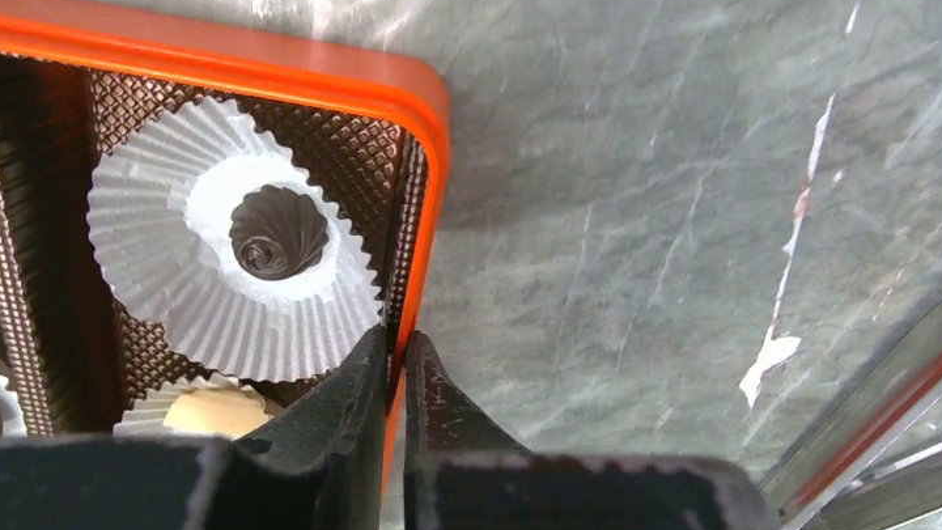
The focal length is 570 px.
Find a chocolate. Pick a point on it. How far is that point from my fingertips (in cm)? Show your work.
Where the fingertips would meet: pixel (400, 343), depth ≈ 14.9 cm
Chocolate: pixel (280, 227), depth ≈ 16.7 cm
Ahead = object depth - fingertip depth = 16.7 - 14.9 = 1.8 cm
Right of the fingertips ≈ -3.6 cm
Down from the fingertips ≈ -3.2 cm
Distance = sqrt(ahead^2 + right^2 + down^2) = sqrt(1.8^2 + (-3.6)^2 + (-3.2)^2) = 5.1 cm
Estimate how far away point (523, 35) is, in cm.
15.6
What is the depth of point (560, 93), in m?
0.16
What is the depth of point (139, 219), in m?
0.16
